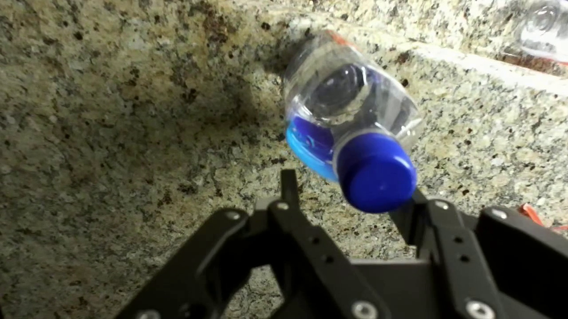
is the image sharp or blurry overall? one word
Blurry
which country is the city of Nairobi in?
Nairobi is in Kenya.
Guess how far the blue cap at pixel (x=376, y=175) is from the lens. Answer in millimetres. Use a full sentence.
The distance from the camera to the blue cap at pixel (x=376, y=175) is 125 mm.
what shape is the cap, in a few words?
short round cylinder
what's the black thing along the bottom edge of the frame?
It's the gripper, with dark fingers and visible screws.
